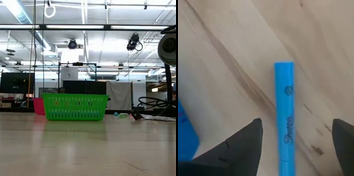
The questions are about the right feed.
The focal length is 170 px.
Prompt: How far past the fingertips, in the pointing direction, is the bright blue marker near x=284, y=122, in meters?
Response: 0.040 meters.

